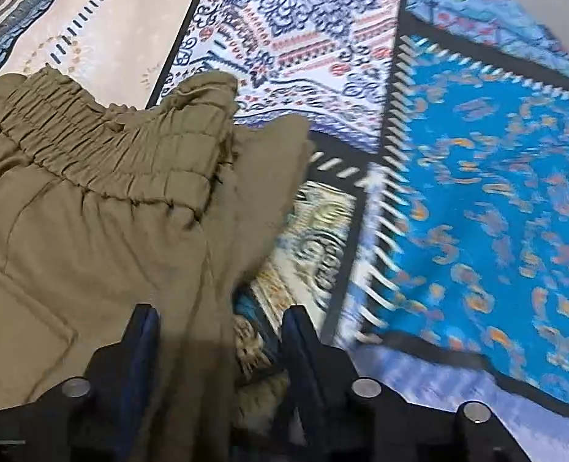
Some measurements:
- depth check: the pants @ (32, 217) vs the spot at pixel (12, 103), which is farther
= spot at pixel (12, 103)
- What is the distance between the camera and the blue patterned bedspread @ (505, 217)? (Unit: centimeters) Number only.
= 16.8
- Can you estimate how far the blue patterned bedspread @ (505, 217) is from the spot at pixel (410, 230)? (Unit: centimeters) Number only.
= 5.9
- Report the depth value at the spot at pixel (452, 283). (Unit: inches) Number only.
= 5.4
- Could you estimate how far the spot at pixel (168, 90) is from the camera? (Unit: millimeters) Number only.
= 237
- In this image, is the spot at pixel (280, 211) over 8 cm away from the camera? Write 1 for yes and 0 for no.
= 1
